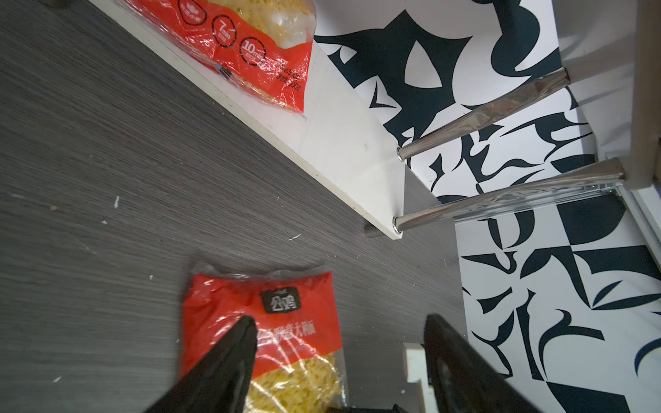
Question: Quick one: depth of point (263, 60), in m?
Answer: 0.21

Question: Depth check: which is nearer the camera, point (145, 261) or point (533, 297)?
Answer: point (145, 261)

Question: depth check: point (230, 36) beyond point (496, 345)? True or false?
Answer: false

